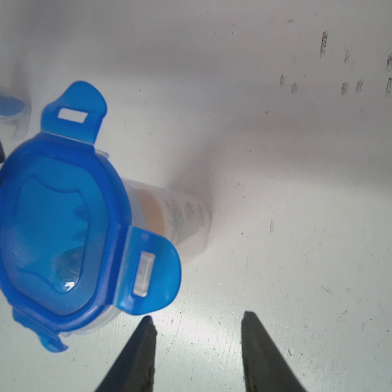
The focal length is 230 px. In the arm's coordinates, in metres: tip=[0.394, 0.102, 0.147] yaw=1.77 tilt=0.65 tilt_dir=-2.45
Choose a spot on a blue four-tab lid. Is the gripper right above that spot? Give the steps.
Blue four-tab lid: pixel (53, 225)
Spot straight below the gripper: (233, 269)
Error right in the picture ~ -0.063 m
Error up in the picture ~ 0.039 m
Picture right, in the arm's axes = (cos(yaw), sin(yaw)) = (cos(1.77), sin(1.77)) = (-0.198, 0.980)
Picture up, in the arm's axes = (-sin(yaw), cos(yaw)) = (-0.980, -0.198)
Move = error right * picture right + error up * picture up = -0.063 * (-0.198, 0.980) + 0.039 * (-0.980, -0.198) = (-0.026, -0.069) m
Goal = tip + move = (0.394, 0.102) + (-0.026, -0.069) = (0.368, 0.033) m
Distance to move = sqrt((-0.026)**2 + (-0.069)**2) = 0.074 m
Lined up (within 0.02 m)? 0.074 >= 0.02, so no
